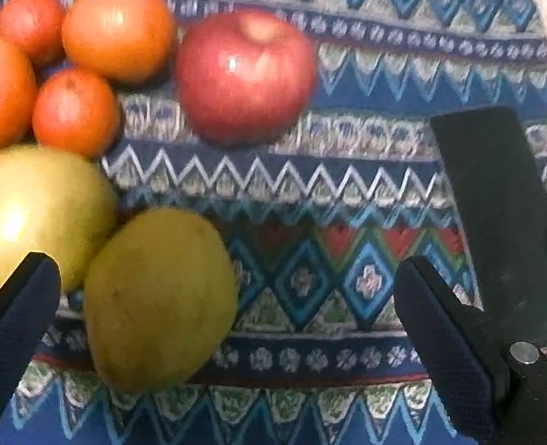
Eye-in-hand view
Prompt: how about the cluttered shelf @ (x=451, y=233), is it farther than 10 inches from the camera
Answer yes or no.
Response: No cluttered shelf in view.

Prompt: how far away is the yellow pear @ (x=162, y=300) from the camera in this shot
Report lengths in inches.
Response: Approximately 5.9 inches.

